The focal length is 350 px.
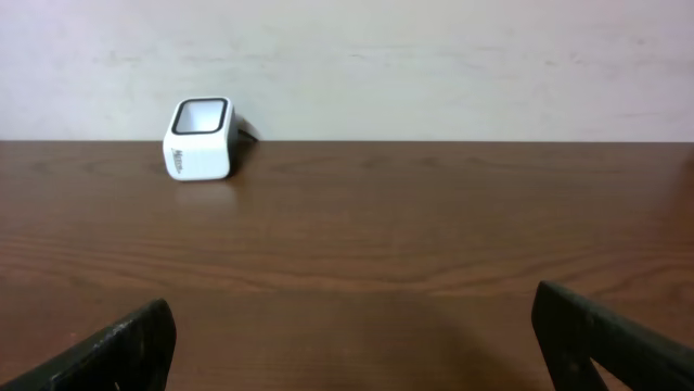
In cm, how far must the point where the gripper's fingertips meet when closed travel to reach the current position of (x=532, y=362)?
22.8

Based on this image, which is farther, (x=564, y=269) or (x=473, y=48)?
(x=473, y=48)

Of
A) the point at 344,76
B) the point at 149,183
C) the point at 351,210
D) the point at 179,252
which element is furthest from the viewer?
the point at 344,76

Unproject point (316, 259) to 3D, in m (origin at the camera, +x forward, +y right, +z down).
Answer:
(0.354, -0.028, 0.065)

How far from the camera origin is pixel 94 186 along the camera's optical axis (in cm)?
49.1

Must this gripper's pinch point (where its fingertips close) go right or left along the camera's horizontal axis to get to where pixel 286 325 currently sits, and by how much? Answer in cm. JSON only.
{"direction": "left", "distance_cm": 4.6}

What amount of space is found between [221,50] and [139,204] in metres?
0.265

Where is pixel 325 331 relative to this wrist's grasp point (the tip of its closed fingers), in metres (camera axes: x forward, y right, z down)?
(0.186, -0.014, 0.075)

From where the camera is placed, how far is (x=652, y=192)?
45.5 cm

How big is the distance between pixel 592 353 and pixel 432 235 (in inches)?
12.41

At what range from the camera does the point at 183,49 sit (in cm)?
54.7

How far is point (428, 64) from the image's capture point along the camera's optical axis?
1.754 ft

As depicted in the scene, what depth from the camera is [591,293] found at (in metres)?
0.309

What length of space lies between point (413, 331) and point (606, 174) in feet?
1.346

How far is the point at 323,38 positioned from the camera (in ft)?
1.722

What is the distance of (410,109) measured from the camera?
0.573 metres

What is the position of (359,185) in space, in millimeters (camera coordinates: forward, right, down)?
(481, 21, -12)

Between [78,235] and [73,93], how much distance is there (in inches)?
13.33

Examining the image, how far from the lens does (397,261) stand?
1.145 ft

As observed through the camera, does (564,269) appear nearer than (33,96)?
Yes

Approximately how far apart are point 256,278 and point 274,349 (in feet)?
0.264

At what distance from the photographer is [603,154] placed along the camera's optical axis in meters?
0.553

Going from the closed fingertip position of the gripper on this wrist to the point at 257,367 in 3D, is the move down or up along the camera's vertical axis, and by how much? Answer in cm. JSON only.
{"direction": "down", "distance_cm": 9.2}

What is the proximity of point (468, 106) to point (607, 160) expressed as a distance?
225 millimetres

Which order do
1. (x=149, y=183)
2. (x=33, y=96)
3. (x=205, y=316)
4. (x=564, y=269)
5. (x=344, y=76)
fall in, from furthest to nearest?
(x=33, y=96)
(x=344, y=76)
(x=149, y=183)
(x=564, y=269)
(x=205, y=316)

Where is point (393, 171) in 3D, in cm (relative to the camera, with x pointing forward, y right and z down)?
(51.4, 7.2, -3.4)

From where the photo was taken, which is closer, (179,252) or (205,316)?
(205,316)
